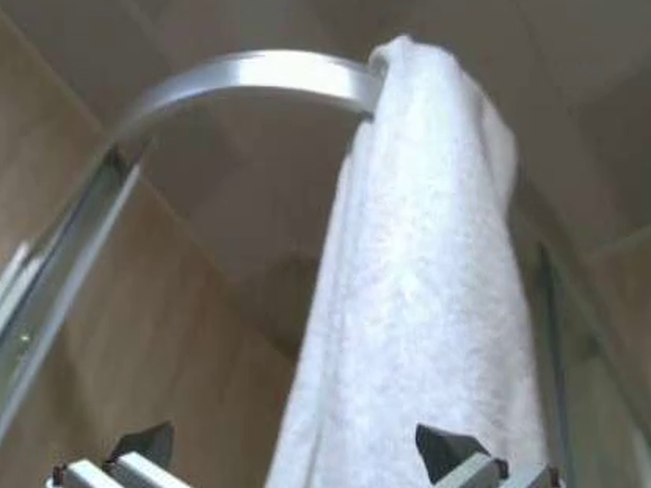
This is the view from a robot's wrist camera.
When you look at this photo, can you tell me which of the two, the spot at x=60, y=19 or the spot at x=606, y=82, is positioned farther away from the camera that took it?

the spot at x=60, y=19

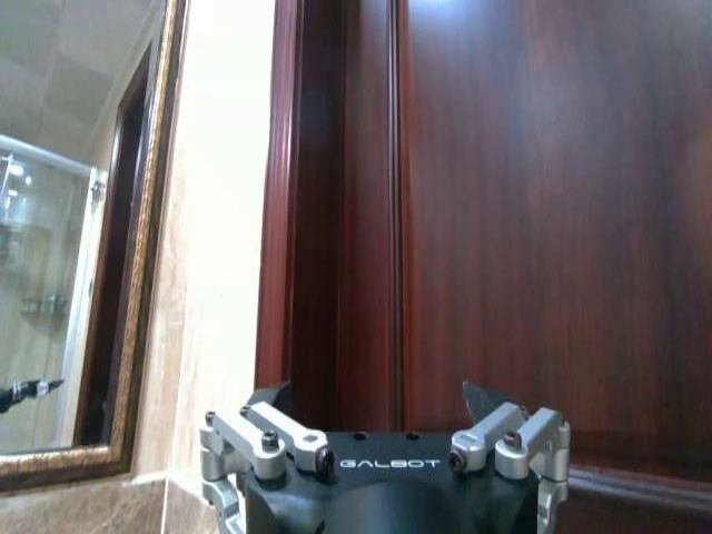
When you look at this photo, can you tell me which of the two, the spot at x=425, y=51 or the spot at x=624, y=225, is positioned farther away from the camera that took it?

the spot at x=425, y=51

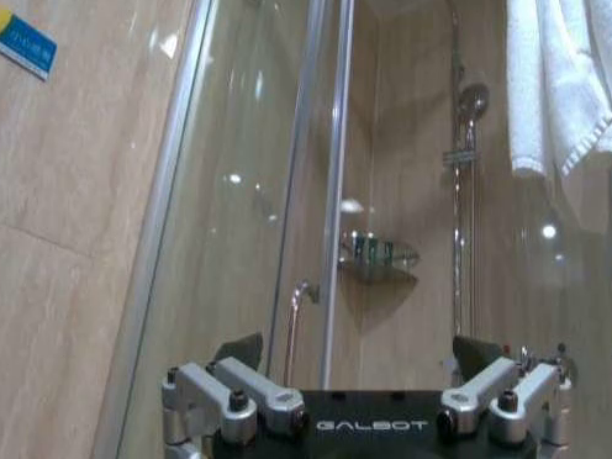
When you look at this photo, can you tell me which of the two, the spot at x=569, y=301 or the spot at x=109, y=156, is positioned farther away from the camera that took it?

the spot at x=569, y=301

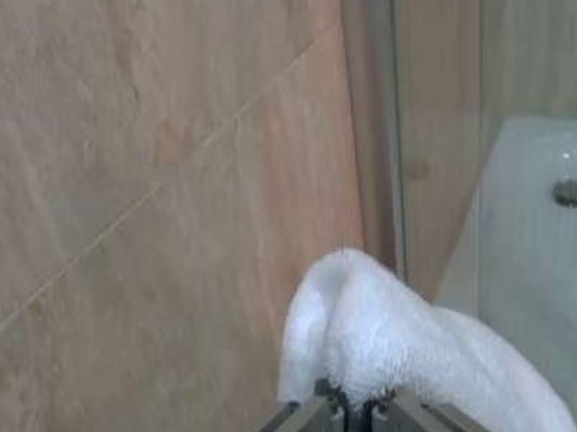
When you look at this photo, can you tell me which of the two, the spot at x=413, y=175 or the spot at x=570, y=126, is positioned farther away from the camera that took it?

the spot at x=413, y=175

